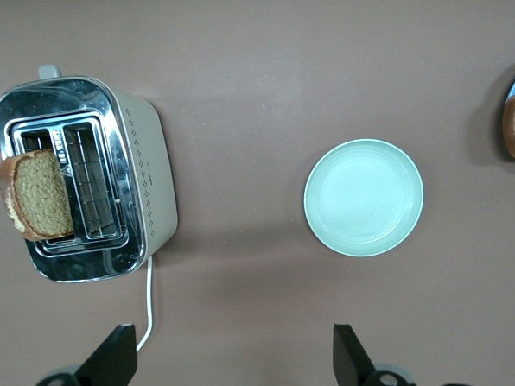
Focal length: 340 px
Q: Would telling the robot to swing its gripper leftward in the camera frame send it toward it or away from it, with respect to the bread at column 32, row 186?
A: toward it
Q: With the picture turned half a revolution, where would the gripper lie relative to the toaster at column 103, row 132, right or left?
A: left
